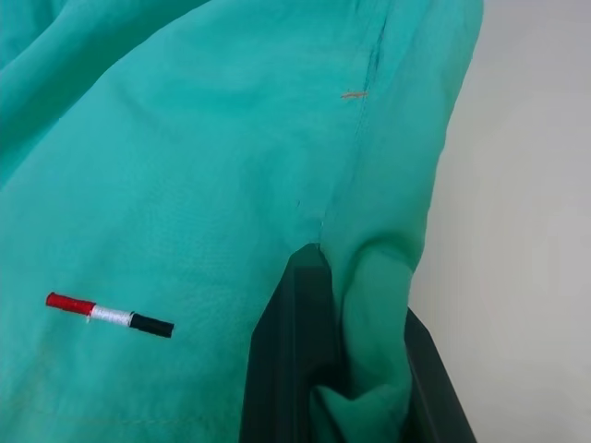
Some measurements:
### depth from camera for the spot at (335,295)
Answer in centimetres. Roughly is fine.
7 centimetres.

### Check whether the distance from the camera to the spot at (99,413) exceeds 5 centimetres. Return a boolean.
True

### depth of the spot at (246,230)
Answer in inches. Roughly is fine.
4 inches.

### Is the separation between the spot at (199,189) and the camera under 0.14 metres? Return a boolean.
True

